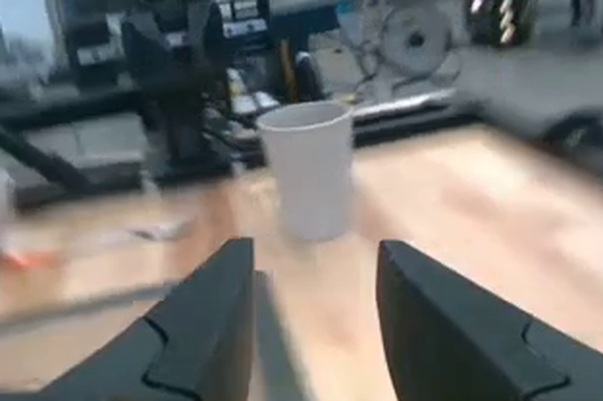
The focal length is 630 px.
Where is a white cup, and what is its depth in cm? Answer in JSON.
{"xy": [291, 137], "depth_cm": 51.7}
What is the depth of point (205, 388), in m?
0.061
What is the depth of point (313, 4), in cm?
121.2
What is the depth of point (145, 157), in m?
0.815
